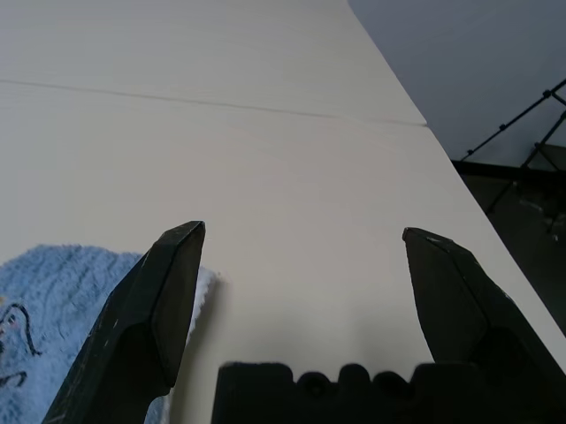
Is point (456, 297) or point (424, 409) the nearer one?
point (424, 409)

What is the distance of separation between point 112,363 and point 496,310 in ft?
0.28

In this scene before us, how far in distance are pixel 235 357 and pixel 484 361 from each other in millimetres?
142

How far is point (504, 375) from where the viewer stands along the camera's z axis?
0.249ft

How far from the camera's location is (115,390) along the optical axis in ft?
0.22

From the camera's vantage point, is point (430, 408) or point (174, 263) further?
point (174, 263)

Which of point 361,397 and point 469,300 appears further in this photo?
point 469,300

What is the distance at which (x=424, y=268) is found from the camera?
0.11 meters

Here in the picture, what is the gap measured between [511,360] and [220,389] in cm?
6.2

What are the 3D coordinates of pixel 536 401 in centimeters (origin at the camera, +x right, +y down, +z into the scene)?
(5.1, 3.7, 6.8)

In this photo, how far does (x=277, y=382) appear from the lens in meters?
0.06

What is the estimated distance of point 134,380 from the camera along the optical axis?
0.241 feet

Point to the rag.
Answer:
(62, 305)

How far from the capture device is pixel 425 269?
0.11 m

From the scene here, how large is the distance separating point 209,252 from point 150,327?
0.17 m

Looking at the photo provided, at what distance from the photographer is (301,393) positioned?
61 millimetres

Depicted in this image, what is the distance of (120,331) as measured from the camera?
2.77 inches

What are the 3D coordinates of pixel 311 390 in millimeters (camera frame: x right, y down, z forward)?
(6, 33, 64)
